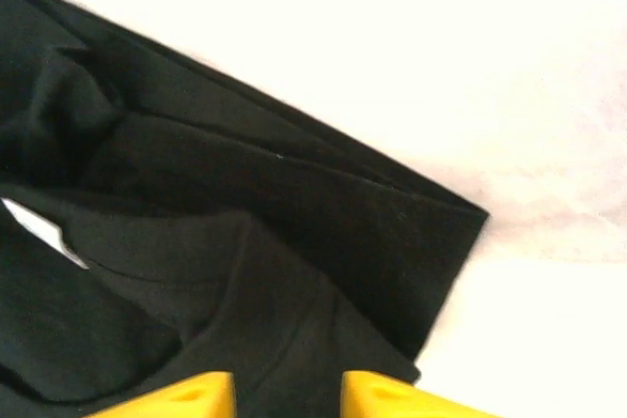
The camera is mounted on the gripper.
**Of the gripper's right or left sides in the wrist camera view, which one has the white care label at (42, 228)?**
left

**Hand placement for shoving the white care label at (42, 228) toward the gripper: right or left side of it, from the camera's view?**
left

